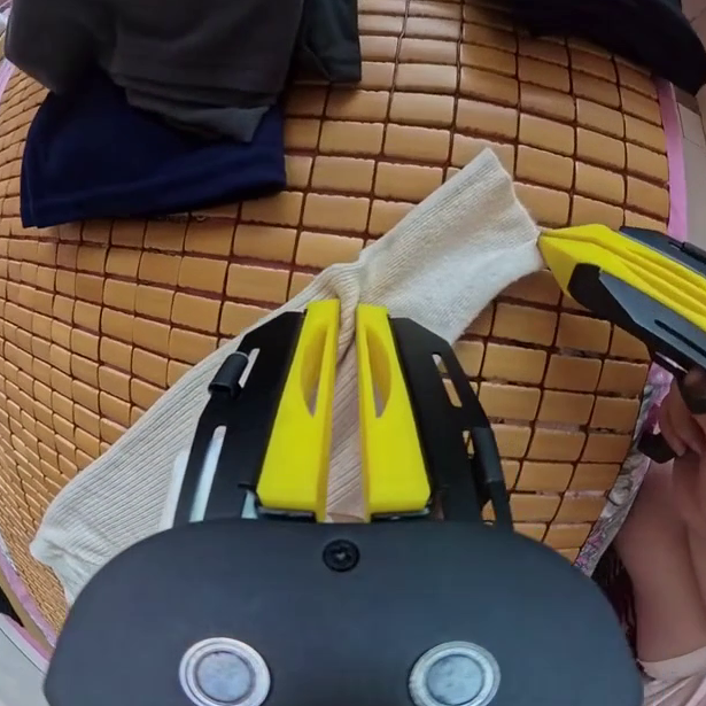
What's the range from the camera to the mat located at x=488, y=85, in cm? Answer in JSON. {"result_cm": 13.6}
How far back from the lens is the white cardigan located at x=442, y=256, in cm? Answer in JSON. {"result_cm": 15.5}
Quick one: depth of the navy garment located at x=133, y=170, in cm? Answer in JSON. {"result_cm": 14.9}
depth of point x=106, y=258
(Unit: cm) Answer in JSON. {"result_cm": 19.1}
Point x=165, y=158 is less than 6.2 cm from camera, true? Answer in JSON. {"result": false}
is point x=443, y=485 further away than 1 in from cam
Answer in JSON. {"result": true}
